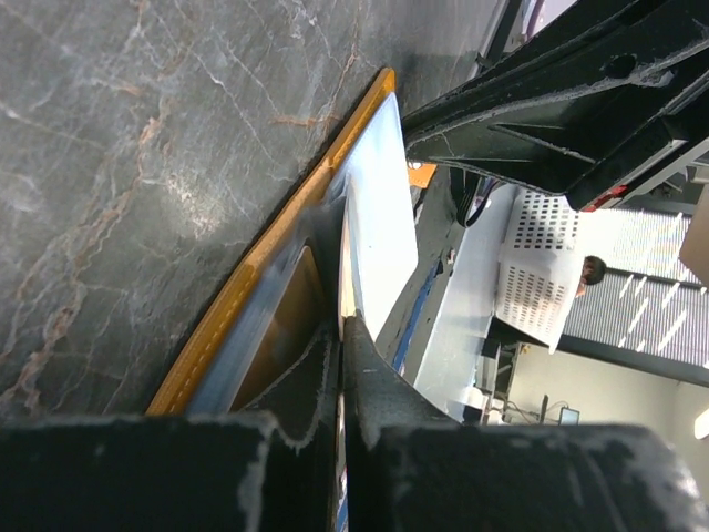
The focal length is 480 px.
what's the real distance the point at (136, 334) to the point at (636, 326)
roughly 469.7 cm
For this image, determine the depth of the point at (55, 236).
roughly 7.1 cm
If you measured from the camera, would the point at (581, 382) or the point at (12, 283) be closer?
the point at (12, 283)
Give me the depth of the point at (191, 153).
roughly 9.4 cm
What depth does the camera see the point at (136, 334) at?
roughly 9.0 cm
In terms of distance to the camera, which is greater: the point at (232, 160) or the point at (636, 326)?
the point at (636, 326)
